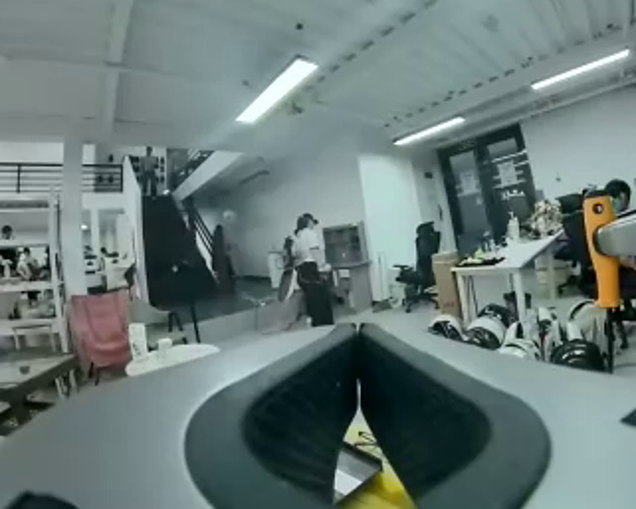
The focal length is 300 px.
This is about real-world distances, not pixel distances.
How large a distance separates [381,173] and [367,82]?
5.619 ft

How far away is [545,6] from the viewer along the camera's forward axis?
5.277 feet

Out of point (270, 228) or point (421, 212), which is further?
point (270, 228)

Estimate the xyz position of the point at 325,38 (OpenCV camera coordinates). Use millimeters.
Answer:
(28, -1829, 2131)

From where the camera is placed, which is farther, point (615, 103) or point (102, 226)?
point (102, 226)

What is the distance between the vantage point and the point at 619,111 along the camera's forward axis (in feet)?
9.94

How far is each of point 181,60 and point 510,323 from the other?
355.5 cm

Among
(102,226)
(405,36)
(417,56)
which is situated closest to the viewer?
(405,36)

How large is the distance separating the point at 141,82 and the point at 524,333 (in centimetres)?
383.5

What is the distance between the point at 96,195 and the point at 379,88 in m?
8.33

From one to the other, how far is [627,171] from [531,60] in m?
2.70

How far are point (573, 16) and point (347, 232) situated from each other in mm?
4023

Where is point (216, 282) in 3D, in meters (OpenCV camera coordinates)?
(-2.076, 0.611, 6.278)

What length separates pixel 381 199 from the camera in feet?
14.79

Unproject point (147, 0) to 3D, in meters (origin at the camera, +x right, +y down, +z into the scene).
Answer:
(-1.227, -1.603, 1.438)

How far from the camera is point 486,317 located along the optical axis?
2114 millimetres

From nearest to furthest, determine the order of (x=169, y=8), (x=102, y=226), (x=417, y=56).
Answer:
(x=169, y=8), (x=417, y=56), (x=102, y=226)

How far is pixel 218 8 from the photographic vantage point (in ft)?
5.37

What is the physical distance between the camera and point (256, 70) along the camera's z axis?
254.1cm

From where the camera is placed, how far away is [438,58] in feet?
8.37

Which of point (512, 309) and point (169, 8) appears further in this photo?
point (512, 309)

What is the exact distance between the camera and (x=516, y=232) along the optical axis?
297.2 cm

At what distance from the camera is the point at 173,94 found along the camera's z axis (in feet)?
9.11
